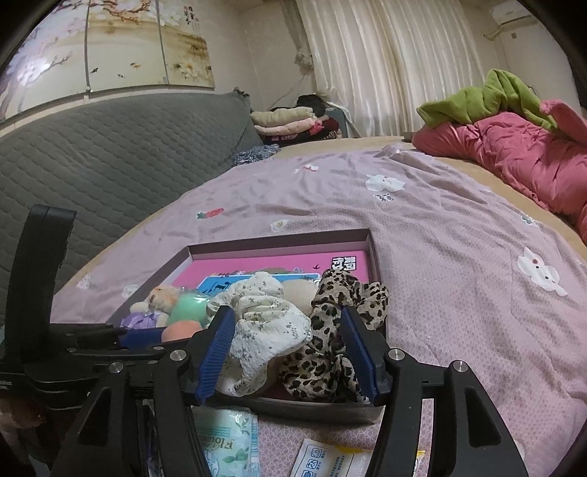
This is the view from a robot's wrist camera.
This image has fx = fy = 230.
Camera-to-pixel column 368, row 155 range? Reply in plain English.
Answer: Relative to the camera, pixel column 368, row 155 sits at a depth of 0.767 meters.
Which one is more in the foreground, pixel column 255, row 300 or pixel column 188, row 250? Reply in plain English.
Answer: Of pixel column 255, row 300 and pixel column 188, row 250, the one in front from the camera's view is pixel column 255, row 300.
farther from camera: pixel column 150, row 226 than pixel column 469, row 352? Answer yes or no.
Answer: yes
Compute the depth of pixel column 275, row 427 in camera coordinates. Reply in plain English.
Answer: Pixel column 275, row 427 lies at roughly 0.120 meters from the camera.
